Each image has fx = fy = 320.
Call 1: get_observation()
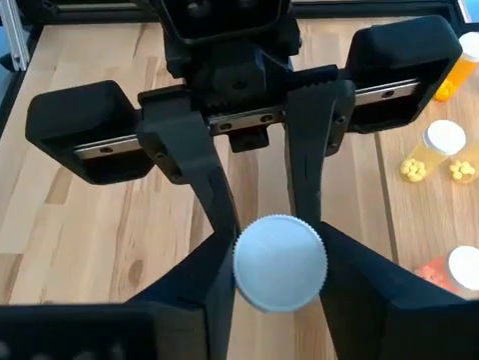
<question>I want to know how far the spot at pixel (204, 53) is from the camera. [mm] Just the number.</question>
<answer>144</answer>
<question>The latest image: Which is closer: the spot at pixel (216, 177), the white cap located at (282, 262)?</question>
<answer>white cap located at (282, 262)</answer>
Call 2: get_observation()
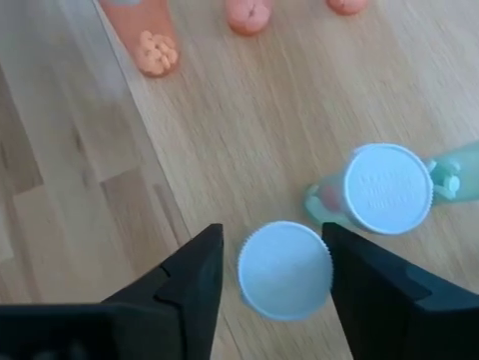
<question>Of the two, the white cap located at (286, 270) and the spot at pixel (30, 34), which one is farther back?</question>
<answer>spot at pixel (30, 34)</answer>
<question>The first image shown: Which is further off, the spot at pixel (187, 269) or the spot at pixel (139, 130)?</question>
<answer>spot at pixel (139, 130)</answer>
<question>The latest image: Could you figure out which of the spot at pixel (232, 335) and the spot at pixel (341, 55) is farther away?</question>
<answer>spot at pixel (341, 55)</answer>
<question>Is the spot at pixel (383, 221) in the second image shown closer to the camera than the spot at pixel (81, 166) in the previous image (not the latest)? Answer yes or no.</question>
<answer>Yes.</answer>
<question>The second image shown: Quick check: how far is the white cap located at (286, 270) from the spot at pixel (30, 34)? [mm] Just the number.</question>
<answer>350</answer>
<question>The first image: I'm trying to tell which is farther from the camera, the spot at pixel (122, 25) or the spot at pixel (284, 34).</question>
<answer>spot at pixel (122, 25)</answer>
